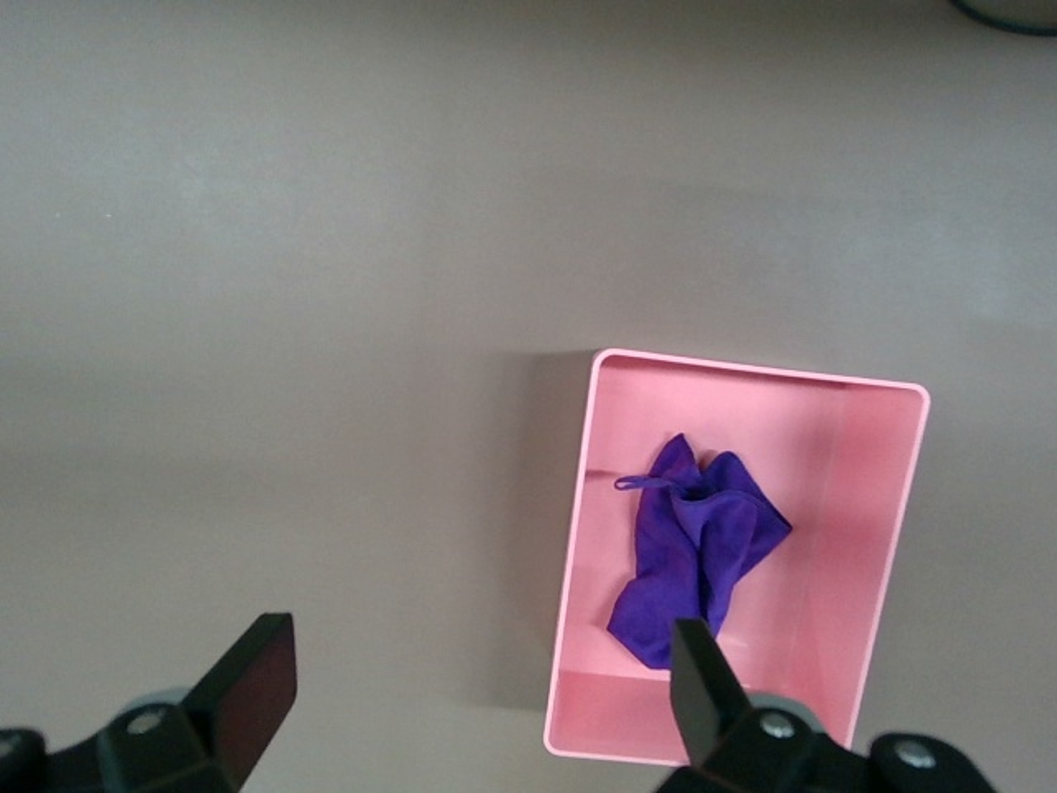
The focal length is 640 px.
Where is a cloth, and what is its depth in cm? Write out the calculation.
Location: (706, 524)
Endpoints: (621, 592), (758, 488)
Apparent span = sqrt((758 - 621)^2 + (592 - 488)^2) = 172 px
Physical span: about 15.0 cm
Distance = focal length * physical span / apparent span = 640 * 15.0 / 172 = 55.8 cm
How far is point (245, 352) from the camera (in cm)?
54.1
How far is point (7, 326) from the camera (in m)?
0.537
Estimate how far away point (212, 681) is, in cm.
11.9
